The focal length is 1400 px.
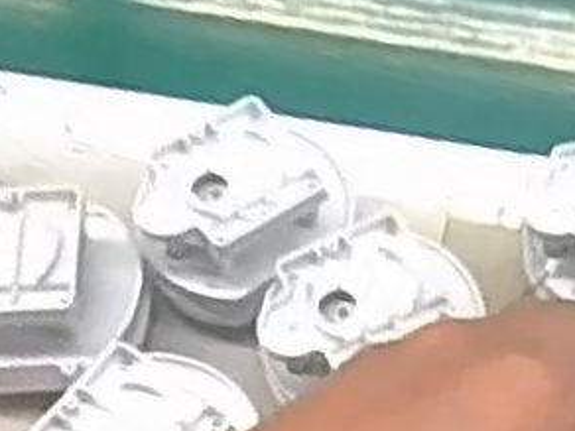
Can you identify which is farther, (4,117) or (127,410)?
(4,117)

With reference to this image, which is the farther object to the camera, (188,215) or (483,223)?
(483,223)

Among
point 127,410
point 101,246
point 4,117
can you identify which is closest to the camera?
point 127,410

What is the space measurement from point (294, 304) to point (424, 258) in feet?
0.139

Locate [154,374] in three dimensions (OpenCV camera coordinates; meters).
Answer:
(-0.039, 0.047, 0.418)

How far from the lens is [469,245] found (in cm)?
49.1

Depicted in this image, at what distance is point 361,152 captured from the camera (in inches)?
20.03

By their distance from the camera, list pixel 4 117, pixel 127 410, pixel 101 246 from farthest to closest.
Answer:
pixel 4 117, pixel 101 246, pixel 127 410

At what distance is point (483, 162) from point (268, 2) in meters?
0.114

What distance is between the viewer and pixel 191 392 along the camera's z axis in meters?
0.415

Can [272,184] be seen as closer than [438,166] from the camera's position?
Yes

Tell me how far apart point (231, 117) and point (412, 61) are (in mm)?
113

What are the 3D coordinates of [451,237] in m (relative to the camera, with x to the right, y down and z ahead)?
(0.058, 0.008, 0.492)

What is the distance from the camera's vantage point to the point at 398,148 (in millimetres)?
509

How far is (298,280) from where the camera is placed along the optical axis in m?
0.428

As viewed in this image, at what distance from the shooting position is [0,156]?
20.44 inches

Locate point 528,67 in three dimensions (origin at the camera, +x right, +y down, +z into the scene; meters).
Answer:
(0.093, -0.058, 0.539)

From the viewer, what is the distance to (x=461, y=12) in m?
0.556

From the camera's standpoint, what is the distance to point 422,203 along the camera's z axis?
496mm

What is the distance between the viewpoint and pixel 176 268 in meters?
0.461

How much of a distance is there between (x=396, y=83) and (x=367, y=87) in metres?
0.012

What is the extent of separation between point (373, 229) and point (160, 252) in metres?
0.071

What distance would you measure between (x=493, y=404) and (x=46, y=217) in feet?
0.688
